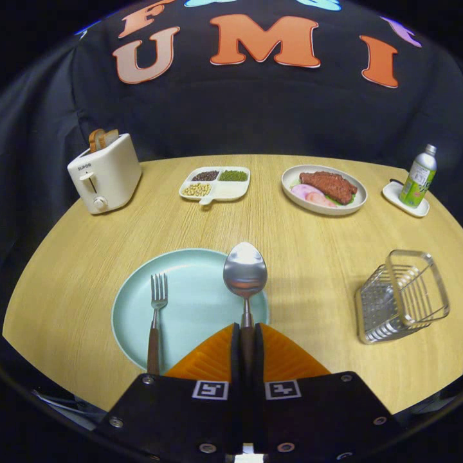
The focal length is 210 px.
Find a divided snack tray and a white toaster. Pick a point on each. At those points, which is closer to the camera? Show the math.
Divided snack tray: pixel (226, 190), depth ≈ 45.2 cm
White toaster: pixel (103, 171), depth ≈ 34.5 cm
Comparison: 34.5 < 45.2
Closer to the camera: white toaster
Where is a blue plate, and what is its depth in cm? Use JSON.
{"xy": [204, 309], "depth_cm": 25.0}
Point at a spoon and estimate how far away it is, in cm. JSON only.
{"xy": [249, 280], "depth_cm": 16.5}
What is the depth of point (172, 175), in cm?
55.2
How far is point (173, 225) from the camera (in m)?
0.385
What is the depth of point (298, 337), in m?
0.224
